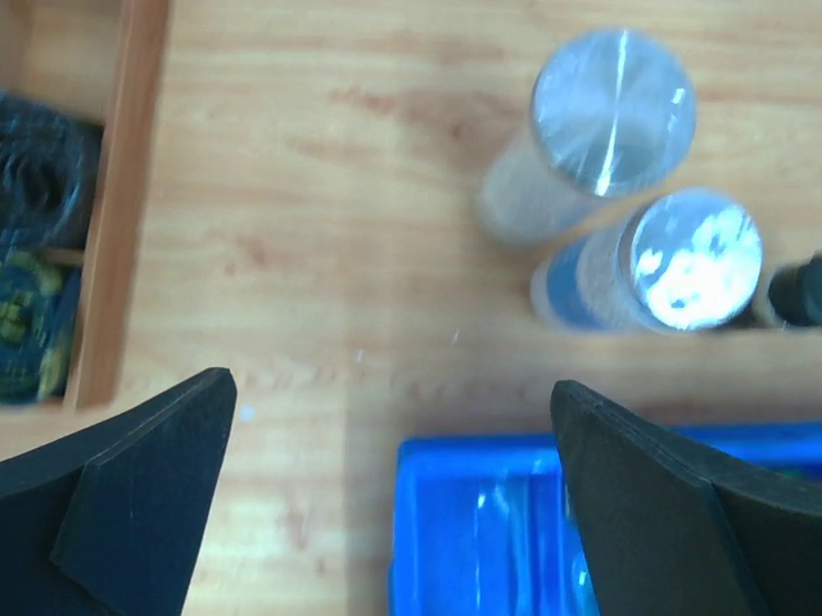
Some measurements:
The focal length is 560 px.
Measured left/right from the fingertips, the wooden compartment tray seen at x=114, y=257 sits 17 centimetres to the left.
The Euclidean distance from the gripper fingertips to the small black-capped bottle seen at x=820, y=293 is 25 centimetres.
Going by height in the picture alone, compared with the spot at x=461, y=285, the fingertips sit lower.
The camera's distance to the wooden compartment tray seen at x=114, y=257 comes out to 34 centimetres.
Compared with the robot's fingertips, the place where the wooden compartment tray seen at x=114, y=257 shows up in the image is higher.
